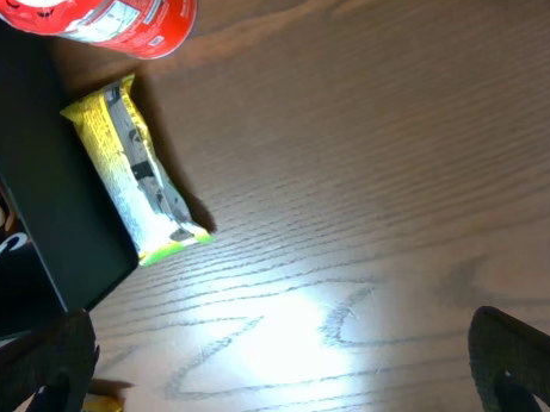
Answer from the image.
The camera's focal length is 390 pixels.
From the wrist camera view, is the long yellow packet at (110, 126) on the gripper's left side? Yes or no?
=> Yes.
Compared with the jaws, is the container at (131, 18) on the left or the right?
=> Left.
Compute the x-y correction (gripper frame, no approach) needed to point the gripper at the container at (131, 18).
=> 6.9 cm to the left, 7.2 cm up.
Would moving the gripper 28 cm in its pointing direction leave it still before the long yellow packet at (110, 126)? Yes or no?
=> No.
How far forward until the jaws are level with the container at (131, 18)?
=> Approximately 12.8 cm.
